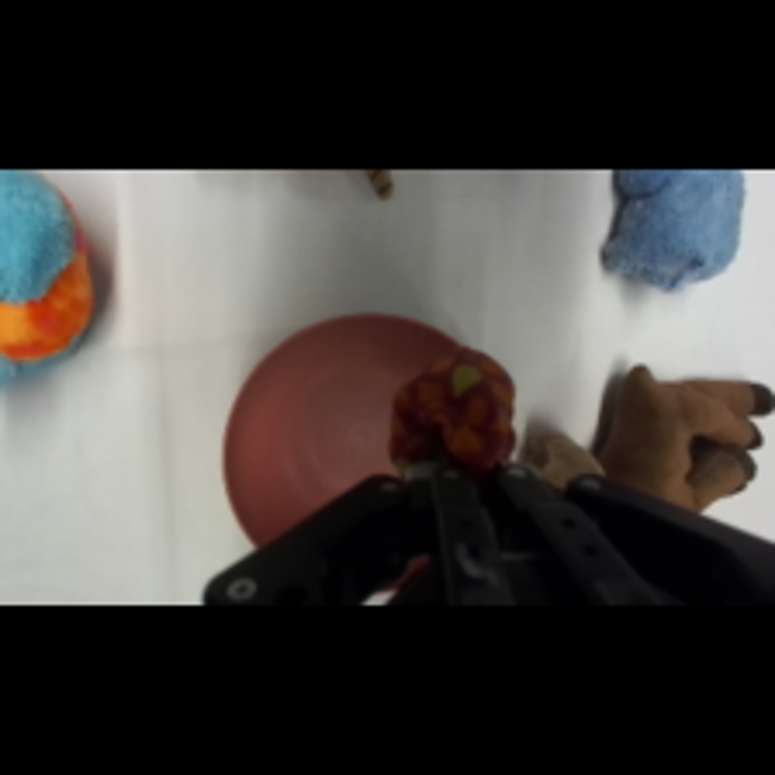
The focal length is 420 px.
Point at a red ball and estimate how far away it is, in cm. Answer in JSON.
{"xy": [454, 409], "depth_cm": 14.0}
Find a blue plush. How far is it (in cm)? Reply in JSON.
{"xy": [676, 226], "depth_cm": 27.0}
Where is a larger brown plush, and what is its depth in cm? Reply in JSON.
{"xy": [683, 434], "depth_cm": 29.5}
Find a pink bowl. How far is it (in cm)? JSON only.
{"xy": [313, 441], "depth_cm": 29.8}
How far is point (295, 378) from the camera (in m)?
0.276
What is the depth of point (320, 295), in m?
0.296
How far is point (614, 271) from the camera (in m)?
0.319
